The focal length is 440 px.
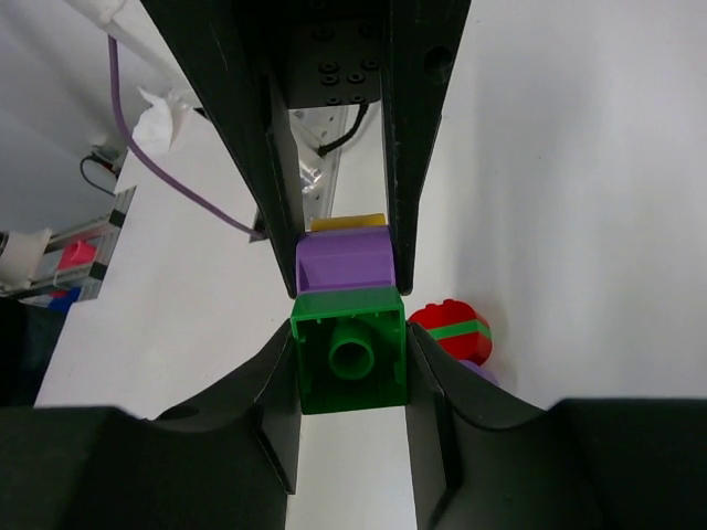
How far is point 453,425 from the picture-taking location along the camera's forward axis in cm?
7.3

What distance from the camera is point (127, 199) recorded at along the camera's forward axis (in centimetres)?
85.1

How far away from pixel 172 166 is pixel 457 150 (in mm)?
574

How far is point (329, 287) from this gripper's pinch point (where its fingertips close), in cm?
1.8

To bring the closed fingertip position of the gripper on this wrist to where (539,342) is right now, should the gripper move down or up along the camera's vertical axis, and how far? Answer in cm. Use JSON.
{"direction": "down", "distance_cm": 3.3}

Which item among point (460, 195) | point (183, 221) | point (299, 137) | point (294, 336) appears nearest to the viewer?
point (294, 336)

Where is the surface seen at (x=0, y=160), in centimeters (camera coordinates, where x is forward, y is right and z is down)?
(132.3, -111.1, -33.8)

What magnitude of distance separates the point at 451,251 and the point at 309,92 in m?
0.262

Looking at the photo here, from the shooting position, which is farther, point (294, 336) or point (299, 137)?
point (299, 137)

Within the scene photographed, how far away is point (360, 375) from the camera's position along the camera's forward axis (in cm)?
12.7

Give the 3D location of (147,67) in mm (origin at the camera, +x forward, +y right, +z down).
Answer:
(801, -399, -377)

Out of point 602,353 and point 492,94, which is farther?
point 492,94

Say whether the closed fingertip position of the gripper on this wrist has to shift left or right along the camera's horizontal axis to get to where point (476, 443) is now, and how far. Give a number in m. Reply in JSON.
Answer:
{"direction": "right", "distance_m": 0.018}

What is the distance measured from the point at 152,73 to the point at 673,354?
35.53 inches

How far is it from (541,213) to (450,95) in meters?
0.191

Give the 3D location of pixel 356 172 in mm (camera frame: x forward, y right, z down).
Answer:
(517, -6, -116)

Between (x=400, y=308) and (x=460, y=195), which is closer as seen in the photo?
(x=400, y=308)

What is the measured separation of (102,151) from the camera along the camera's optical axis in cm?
122.0

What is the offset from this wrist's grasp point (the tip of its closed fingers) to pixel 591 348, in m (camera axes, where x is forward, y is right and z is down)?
(0.158, 0.166, 0.034)

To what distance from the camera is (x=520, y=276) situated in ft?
1.168

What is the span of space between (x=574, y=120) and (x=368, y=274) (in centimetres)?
33.1

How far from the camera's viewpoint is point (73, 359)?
2.389ft

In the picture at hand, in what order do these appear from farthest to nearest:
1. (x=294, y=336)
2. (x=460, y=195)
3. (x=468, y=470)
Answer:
1. (x=460, y=195)
2. (x=294, y=336)
3. (x=468, y=470)

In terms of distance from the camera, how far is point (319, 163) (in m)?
0.532

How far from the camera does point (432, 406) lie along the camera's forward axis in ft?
0.282

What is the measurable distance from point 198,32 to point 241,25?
0.011 m

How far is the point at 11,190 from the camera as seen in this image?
1.471 m
